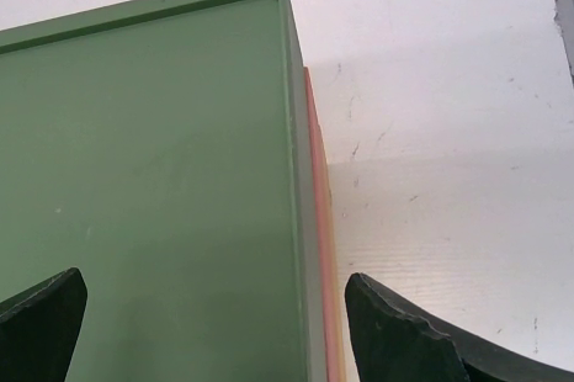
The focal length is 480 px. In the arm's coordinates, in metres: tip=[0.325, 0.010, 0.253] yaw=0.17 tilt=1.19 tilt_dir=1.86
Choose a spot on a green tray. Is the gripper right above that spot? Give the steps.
Green tray: at (123, 142)
Going straight down, the gripper lands at: (229, 292)
Offset right in the image ≈ -0.044 m
Offset up in the image ≈ 0.062 m
Image right, in the arm's axes = (cos(yaw), sin(yaw)) = (cos(0.17), sin(0.17)) = (0.986, 0.169)
Image up, in the arm's axes = (-sin(yaw), cos(yaw)) = (-0.169, 0.986)
Move = offset right × image right + offset up × image up = -0.044 × (0.986, 0.169) + 0.062 × (-0.169, 0.986) = (-0.054, 0.054) m
Goal = tip + move = (0.325, 0.010) + (-0.054, 0.054) = (0.271, 0.064) m
Length of the move = √((-0.054)² + 0.054²) = 0.076 m
Lined up (within 0.02 m)? 0.076 ≥ 0.02, so no
